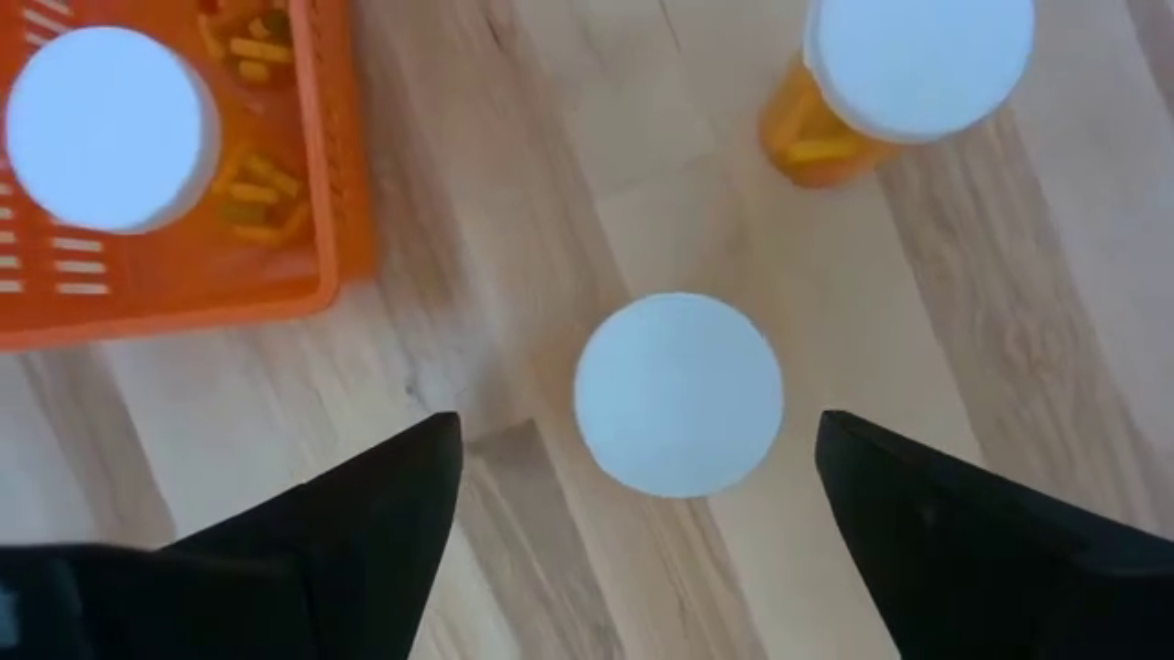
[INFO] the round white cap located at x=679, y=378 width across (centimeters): 4.4
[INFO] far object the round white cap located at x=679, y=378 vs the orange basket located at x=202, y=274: orange basket
